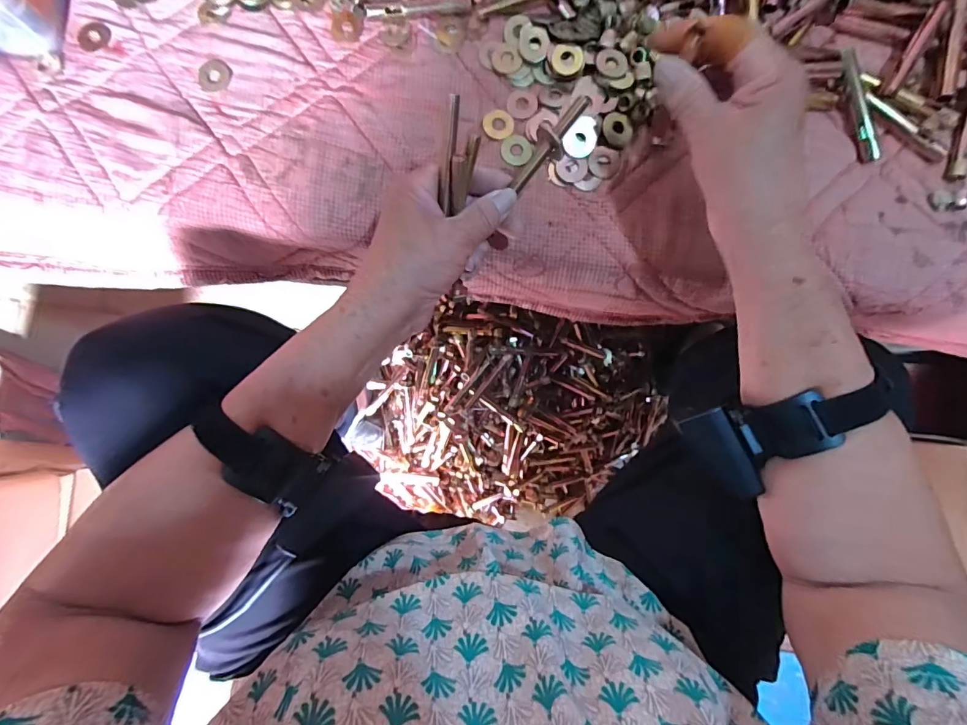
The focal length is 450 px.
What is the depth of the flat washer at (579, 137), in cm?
34.0
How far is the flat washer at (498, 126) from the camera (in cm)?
34.7
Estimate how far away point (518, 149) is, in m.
0.344
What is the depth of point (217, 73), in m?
0.345
